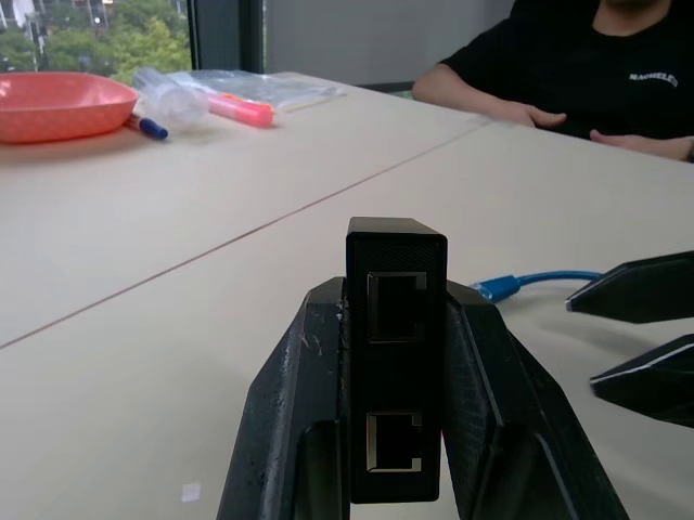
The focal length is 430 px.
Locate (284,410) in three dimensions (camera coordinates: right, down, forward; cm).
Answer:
(-0.9, 2.1, 6.0)

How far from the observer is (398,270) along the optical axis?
0.259 feet

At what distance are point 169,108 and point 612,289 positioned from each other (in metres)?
0.421

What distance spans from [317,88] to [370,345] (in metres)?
0.589

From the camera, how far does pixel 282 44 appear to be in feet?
2.784

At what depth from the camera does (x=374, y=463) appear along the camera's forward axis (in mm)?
81

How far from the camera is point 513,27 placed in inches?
33.78

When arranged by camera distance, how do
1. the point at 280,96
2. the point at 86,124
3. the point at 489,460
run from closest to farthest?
the point at 489,460
the point at 86,124
the point at 280,96

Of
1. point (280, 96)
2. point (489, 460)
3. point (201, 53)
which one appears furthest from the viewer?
point (201, 53)

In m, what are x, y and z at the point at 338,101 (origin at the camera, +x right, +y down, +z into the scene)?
(-0.009, -0.222, 0.588)

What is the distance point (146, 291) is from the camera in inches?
8.19

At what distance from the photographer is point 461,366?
69mm

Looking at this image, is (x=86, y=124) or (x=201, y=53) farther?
(x=201, y=53)

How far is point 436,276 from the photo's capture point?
7.9 centimetres

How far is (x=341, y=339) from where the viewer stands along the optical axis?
6.8 centimetres

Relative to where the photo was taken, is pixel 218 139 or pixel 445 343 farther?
pixel 218 139

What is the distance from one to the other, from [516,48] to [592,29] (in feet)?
0.461

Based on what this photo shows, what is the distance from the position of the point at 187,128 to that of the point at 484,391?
1.470 feet

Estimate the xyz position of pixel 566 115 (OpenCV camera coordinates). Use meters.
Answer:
(0.414, -0.275, 0.790)

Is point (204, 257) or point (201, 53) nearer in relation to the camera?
point (204, 257)

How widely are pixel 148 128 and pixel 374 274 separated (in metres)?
0.400

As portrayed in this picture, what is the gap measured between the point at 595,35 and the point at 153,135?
83.9 cm

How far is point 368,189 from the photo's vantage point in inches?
13.19
